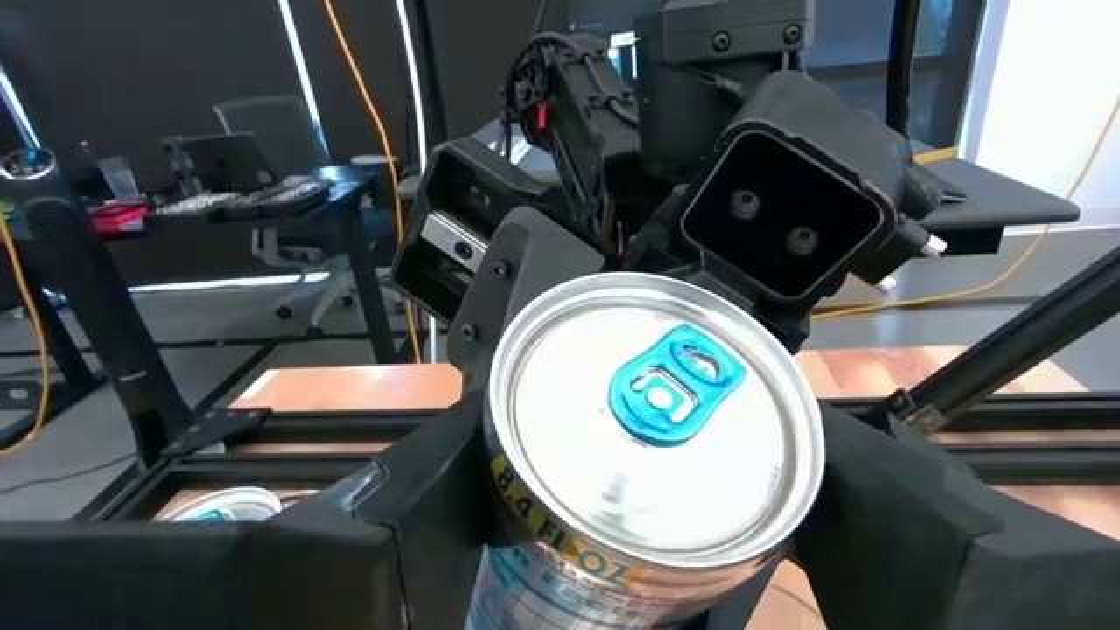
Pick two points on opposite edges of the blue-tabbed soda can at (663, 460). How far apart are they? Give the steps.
Real span ≈ 4.7 cm
Edges: (488, 445), (821, 474)
Span in the image = √((821 - 488)² + (474 - 445)²) = 334 px
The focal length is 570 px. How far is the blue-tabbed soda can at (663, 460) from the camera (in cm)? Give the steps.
Depth = focal length · real span / span in the image = 570 · 4.7 / 334 = 8.0 cm
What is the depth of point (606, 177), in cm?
25.2
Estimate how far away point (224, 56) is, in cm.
244.9
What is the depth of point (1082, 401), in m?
0.396
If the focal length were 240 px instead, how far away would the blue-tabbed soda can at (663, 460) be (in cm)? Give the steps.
Depth = focal length · real span / span in the image = 240 · 4.7 / 334 = 3.4 cm
